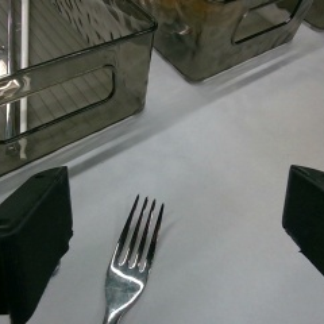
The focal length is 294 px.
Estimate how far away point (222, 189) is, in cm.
21.0
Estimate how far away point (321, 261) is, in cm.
8.3
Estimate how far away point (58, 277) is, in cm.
16.8
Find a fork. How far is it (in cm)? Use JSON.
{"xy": [135, 261], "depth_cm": 17.6}
